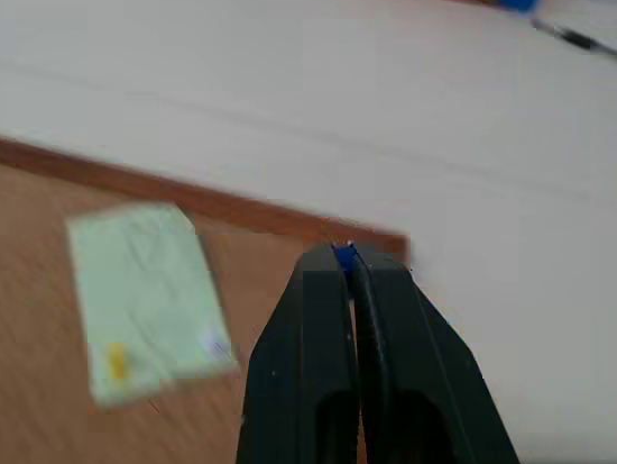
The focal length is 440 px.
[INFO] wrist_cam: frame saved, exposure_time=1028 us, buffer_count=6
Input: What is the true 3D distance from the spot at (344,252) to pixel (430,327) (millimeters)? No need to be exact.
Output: 26 millimetres
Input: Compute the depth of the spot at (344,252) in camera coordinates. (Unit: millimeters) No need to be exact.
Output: 89 millimetres
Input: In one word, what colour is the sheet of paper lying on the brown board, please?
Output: Green
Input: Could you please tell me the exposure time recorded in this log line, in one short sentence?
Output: The recorded exposure time is 1028 us.
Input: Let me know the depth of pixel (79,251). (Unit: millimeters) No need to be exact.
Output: 202 millimetres
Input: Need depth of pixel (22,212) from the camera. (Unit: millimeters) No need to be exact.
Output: 215 millimetres
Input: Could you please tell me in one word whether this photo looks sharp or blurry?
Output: Blurry
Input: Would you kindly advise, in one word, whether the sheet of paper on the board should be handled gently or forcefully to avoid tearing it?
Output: Gently
